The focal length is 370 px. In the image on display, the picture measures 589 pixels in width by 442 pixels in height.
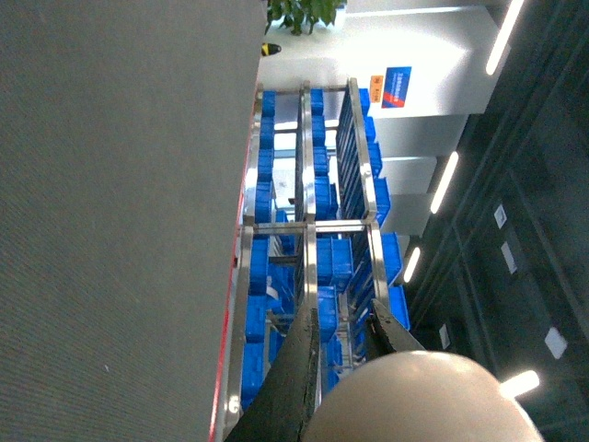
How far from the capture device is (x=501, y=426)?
62mm

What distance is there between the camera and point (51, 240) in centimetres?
22.5

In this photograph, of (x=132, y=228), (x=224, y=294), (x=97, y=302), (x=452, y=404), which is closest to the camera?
(x=452, y=404)

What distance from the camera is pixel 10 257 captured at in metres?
0.20

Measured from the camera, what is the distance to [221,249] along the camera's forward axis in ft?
2.06

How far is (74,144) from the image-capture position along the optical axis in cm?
24.7

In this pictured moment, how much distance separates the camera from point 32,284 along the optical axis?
8.27 inches

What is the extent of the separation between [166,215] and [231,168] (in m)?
0.34

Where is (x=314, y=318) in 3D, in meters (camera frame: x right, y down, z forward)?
(0.003, 0.024, 0.097)

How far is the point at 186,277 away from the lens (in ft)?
1.51

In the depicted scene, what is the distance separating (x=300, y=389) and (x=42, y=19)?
0.27m

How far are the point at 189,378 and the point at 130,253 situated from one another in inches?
8.39

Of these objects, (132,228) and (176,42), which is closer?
(132,228)

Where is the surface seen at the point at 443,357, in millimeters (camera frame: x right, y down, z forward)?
(29, 27, 75)

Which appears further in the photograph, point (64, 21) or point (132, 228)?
point (132, 228)

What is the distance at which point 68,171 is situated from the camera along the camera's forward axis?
240mm

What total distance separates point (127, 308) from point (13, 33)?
8.19 inches
